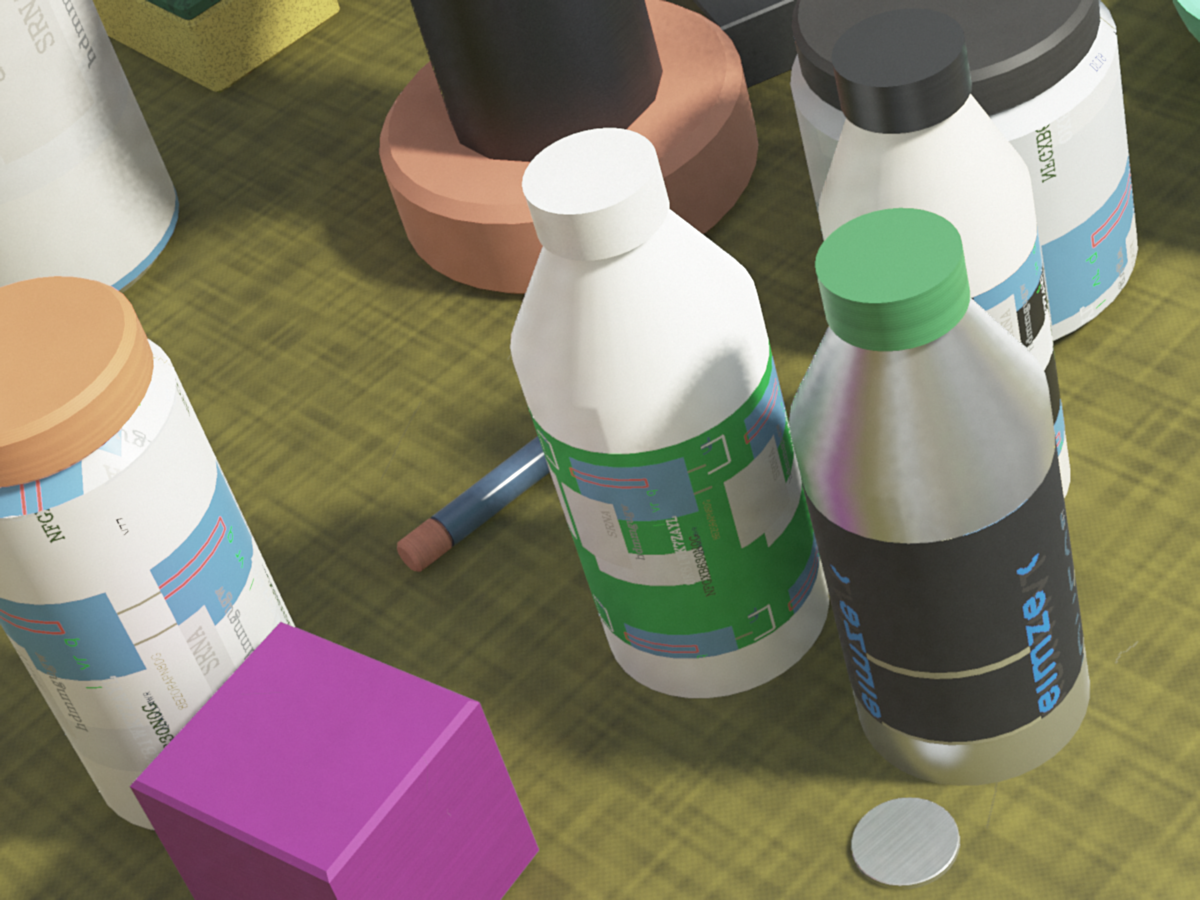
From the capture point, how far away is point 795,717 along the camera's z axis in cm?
58.1

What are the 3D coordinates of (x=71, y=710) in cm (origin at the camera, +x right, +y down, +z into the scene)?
(-12.6, 6.2, 56.7)

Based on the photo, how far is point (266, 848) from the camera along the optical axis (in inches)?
20.24

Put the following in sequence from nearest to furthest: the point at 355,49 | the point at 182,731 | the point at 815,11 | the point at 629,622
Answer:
the point at 182,731 < the point at 629,622 < the point at 815,11 < the point at 355,49

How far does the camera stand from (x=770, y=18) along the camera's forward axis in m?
0.77

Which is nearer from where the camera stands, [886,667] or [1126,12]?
[886,667]

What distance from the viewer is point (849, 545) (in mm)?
511

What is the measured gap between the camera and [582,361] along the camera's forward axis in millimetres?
526

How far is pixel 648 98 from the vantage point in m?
0.72

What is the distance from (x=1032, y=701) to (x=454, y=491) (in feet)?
0.64

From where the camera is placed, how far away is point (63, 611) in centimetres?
53.8

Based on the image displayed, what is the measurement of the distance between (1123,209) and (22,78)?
0.33 m

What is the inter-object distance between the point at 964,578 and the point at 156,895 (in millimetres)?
219

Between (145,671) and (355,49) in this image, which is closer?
(145,671)

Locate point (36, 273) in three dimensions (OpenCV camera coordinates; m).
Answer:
(-0.178, -0.056, 0.751)

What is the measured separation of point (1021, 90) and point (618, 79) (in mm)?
149

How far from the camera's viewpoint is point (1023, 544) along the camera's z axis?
508mm
